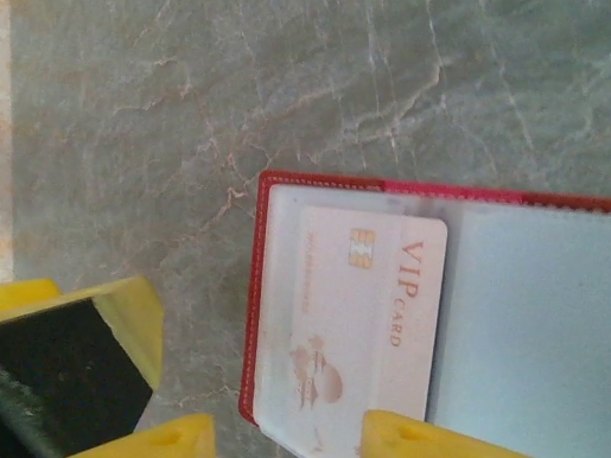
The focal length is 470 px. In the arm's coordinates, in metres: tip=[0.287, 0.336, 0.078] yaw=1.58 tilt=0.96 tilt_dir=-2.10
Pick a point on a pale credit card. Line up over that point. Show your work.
Pale credit card: pixel (370, 267)
Going straight down, the gripper lands at: (450, 377)
Offset right in the picture ≈ -0.028 m
Offset up in the picture ≈ 0.030 m
Picture right, in the arm's axes = (cos(yaw), sin(yaw)) = (cos(1.58), sin(1.58)) = (-0.009, 1.000)
Picture up, in the arm's axes = (-sin(yaw), cos(yaw)) = (-1.000, -0.009)
Move = offset right × picture right + offset up × picture up = -0.028 × (-0.009, 1.000) + 0.030 × (-1.000, -0.009) = (-0.030, -0.028) m
Goal = tip + move = (0.287, 0.336) + (-0.030, -0.028) = (0.257, 0.308) m
Length of the move = √((-0.030)² + (-0.028)²) = 0.041 m
Lined up already (within 0.02 m)? 0.041 ≥ 0.02, so no
